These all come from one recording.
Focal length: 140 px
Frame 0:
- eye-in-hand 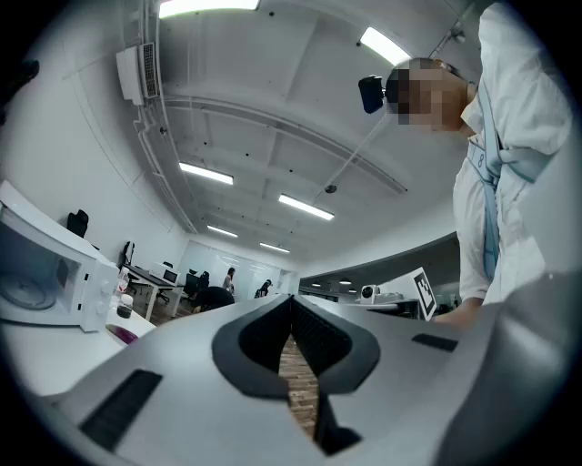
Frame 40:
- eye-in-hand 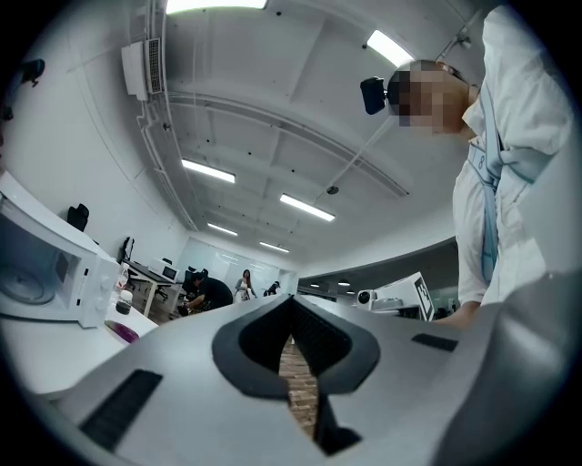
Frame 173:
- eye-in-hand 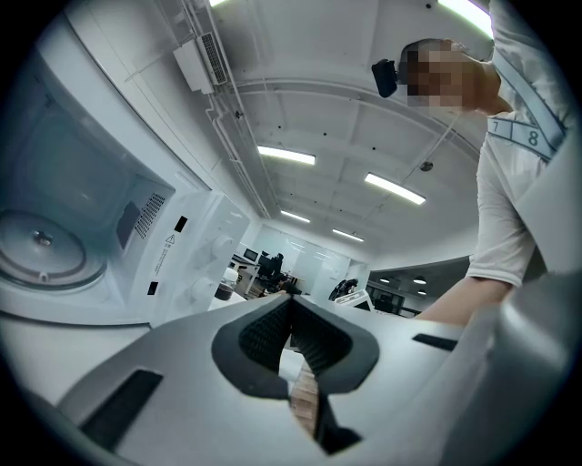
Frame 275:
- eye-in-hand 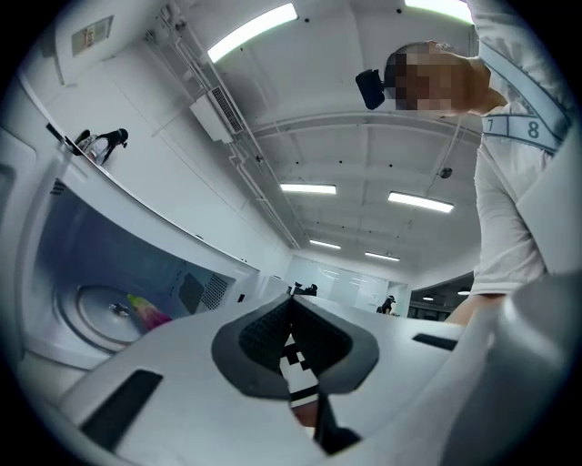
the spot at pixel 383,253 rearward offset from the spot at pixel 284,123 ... 321 cm
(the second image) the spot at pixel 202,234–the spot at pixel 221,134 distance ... 427 cm
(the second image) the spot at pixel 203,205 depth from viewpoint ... 510 cm
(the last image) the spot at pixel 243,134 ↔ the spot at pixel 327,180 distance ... 224 cm
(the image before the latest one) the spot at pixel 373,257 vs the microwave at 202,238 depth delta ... 519 cm
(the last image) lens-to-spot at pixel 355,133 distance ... 201 cm
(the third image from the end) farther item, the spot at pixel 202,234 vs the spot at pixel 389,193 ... The spot at pixel 202,234
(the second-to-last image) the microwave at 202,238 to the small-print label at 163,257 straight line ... 6 cm
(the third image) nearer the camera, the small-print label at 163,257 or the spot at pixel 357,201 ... The small-print label at 163,257
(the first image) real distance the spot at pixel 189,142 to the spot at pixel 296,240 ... 512 cm
